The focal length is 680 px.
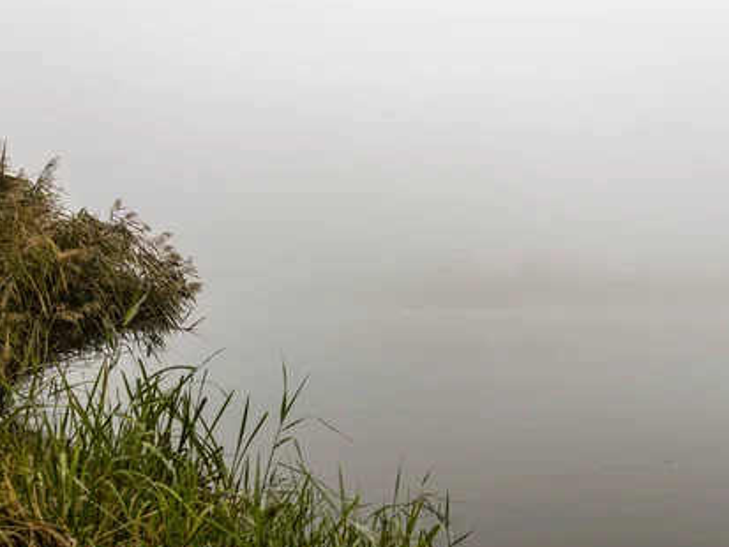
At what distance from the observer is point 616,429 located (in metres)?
18.7

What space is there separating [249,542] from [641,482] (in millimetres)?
12743

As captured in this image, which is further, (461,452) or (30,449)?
(461,452)

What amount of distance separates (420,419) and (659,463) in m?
6.51

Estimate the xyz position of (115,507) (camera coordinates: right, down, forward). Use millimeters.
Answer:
(-909, 854, 2486)

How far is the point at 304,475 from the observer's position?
2.93 metres

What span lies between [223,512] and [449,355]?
42.7m

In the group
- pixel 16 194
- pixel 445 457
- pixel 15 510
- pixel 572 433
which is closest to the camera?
pixel 15 510

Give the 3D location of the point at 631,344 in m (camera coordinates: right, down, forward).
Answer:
(21.58, 5.78, 56.11)

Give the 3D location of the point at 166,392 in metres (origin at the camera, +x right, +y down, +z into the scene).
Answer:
(-0.85, 0.51, 2.93)

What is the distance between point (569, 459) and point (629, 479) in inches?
66.4

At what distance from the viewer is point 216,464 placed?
9.77 ft

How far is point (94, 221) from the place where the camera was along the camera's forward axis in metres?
7.95

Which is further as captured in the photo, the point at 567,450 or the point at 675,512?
the point at 567,450

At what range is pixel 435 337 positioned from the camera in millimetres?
70209

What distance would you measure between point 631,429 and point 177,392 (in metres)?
18.1

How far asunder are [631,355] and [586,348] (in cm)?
705

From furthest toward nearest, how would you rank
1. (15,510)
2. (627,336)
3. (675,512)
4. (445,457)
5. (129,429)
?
1. (627,336)
2. (445,457)
3. (675,512)
4. (129,429)
5. (15,510)

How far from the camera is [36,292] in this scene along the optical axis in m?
6.51

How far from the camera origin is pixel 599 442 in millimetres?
17059

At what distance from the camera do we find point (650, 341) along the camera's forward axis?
62137 millimetres

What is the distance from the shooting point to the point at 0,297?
604 centimetres

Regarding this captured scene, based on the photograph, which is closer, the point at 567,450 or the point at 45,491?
the point at 45,491
